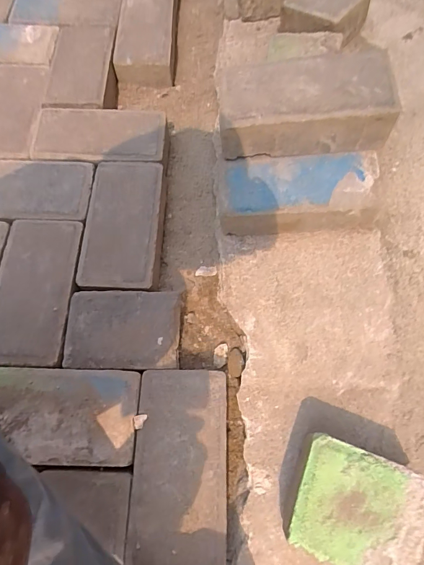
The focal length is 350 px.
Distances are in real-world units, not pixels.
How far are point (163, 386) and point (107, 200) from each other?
28.2cm

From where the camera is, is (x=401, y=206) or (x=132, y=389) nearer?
(x=132, y=389)

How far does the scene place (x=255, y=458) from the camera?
0.408 metres

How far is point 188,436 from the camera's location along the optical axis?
1.329ft

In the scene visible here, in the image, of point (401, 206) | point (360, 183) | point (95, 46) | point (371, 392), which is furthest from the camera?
point (95, 46)

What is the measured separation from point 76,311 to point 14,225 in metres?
0.170

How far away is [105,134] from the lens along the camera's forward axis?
57.5cm

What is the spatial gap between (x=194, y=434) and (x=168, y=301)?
0.167m

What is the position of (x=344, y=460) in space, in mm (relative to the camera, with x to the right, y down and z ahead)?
(128, 171, 338)

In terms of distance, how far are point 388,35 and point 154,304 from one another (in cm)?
68.7

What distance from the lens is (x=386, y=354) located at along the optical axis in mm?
435

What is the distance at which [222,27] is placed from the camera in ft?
2.597

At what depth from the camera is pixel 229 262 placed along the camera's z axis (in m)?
0.504

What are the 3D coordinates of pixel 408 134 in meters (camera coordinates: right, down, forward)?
(0.314, -0.237, 0.563)

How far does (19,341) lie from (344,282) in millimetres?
431

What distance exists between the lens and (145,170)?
554 millimetres

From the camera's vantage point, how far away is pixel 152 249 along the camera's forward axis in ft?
1.639

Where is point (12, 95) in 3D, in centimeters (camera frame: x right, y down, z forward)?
(-34.0, -31.8, 59.8)

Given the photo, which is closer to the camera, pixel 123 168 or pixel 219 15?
pixel 123 168

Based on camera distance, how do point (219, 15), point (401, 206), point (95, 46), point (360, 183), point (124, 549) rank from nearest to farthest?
point (124, 549)
point (360, 183)
point (401, 206)
point (95, 46)
point (219, 15)

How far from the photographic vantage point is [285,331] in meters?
0.459

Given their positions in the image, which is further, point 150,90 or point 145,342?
point 150,90

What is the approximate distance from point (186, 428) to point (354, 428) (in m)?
0.194
